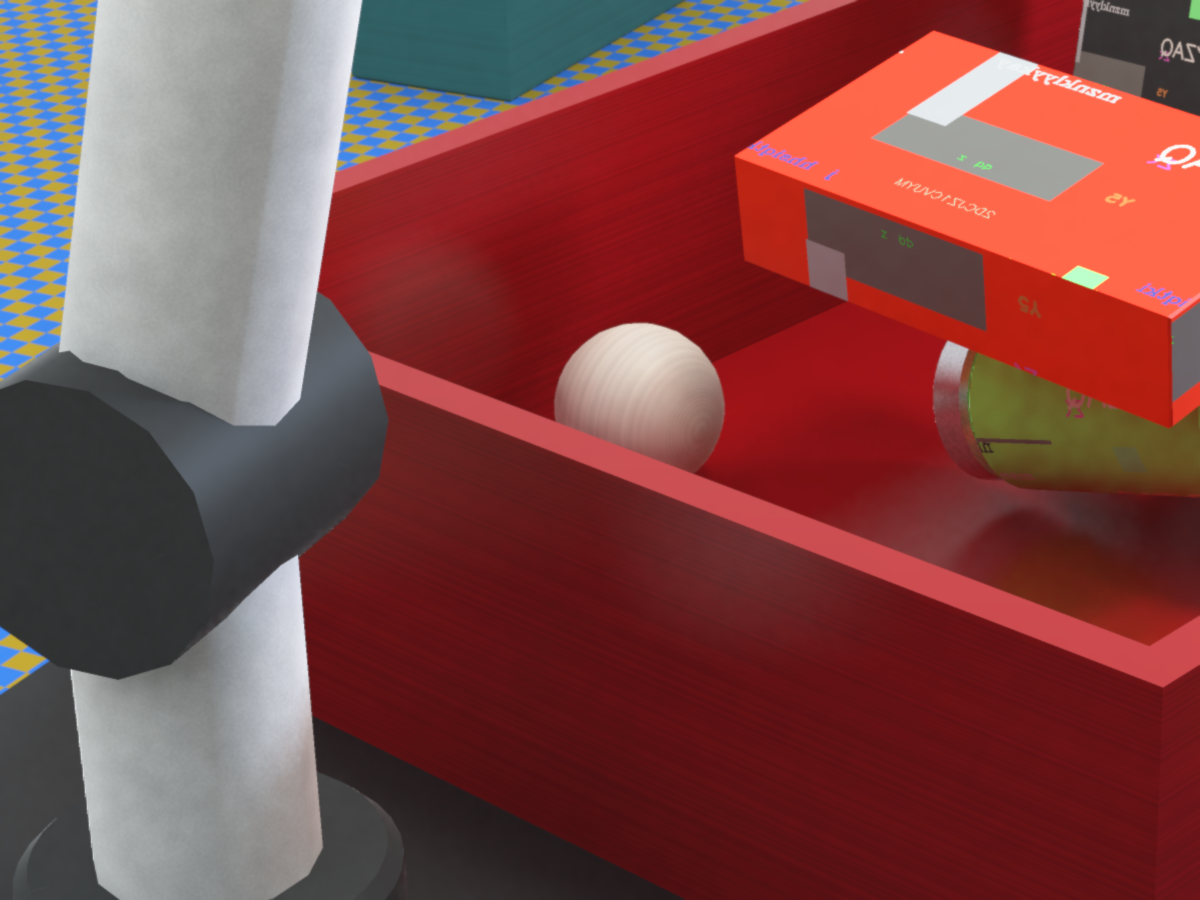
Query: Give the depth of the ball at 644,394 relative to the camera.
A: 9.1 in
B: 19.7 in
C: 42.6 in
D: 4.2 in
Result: C
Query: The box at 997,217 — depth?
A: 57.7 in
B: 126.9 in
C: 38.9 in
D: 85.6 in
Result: C
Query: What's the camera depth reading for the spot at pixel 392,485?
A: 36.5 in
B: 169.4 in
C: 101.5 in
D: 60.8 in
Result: A
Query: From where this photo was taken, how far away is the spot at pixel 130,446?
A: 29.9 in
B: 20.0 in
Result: A
